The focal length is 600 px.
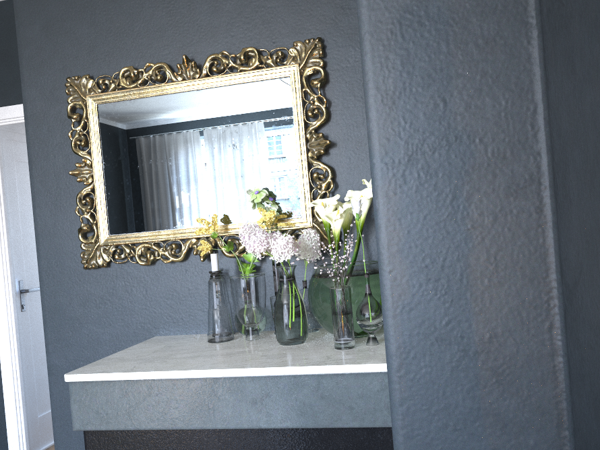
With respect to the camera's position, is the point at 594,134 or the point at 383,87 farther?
the point at 383,87

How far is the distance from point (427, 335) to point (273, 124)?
134 cm

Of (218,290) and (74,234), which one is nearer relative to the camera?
(218,290)

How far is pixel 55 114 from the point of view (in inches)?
96.0

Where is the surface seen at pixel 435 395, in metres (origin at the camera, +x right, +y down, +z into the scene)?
(0.24, 0.30, 1.05)

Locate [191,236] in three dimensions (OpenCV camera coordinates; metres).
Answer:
(-0.42, 0.05, 2.28)

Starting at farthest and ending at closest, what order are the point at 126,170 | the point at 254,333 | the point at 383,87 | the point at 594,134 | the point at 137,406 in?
the point at 126,170 → the point at 254,333 → the point at 137,406 → the point at 383,87 → the point at 594,134

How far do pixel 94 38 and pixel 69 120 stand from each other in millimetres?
342

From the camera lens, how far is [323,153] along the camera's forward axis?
2155 mm

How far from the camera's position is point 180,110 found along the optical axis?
230 centimetres

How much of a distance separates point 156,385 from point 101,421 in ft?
0.69

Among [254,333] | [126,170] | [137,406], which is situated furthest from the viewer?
[126,170]

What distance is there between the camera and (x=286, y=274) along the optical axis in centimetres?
192

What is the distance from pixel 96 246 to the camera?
236 cm

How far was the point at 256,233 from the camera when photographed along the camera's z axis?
184 centimetres

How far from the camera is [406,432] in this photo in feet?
3.47

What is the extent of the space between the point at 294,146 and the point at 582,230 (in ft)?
4.82

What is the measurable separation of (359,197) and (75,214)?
1207 mm

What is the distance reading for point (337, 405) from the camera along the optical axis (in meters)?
1.58

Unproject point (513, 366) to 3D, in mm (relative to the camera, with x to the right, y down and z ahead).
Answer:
(364, 242, 1017)

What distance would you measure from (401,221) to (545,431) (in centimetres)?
43

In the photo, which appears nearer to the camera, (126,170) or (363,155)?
(363,155)

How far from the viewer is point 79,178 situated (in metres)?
2.36
